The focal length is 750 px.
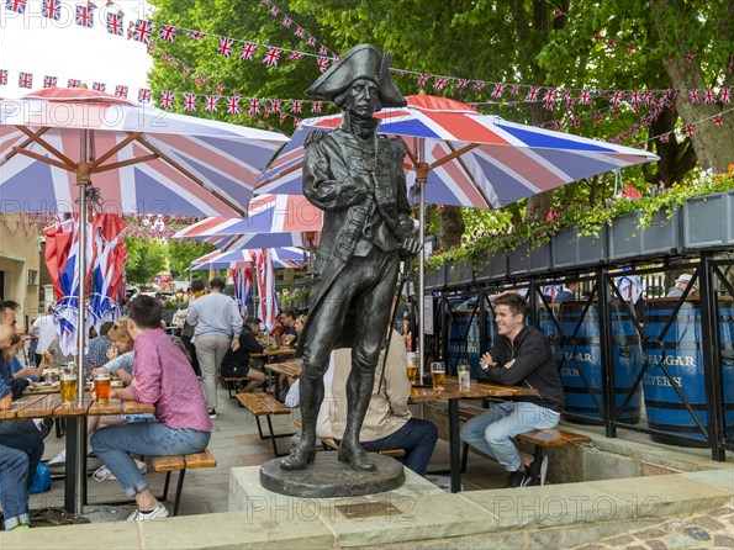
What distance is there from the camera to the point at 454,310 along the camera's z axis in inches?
366

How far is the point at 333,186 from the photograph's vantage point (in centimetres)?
395

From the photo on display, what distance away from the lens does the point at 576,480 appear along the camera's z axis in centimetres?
592

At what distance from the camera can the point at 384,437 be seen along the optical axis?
5187 millimetres

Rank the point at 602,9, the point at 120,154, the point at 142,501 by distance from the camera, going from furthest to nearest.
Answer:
the point at 602,9 → the point at 120,154 → the point at 142,501

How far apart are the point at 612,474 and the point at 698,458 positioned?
0.66 m

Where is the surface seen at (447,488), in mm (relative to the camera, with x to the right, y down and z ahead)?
(648, 1728, 6023)

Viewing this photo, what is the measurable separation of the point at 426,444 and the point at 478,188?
365cm

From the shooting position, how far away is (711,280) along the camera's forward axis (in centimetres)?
501

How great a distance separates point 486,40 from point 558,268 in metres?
8.04

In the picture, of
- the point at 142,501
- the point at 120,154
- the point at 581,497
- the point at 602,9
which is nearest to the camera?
the point at 581,497

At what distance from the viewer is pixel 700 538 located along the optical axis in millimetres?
3751

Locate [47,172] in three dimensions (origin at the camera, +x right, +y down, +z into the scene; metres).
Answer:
(-3.25, -1.05, 7.59)

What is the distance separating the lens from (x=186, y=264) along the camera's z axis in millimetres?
37226

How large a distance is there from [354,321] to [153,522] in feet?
4.94

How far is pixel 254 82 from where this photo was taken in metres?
18.2

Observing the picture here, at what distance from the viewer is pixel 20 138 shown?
255 inches

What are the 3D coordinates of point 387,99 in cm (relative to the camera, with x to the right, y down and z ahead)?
(12, -99, 418)

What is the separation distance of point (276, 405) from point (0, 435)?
8.85 feet

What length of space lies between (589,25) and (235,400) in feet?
26.1

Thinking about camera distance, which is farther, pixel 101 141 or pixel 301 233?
pixel 301 233

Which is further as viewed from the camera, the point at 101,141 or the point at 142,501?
the point at 101,141

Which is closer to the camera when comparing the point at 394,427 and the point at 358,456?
the point at 358,456
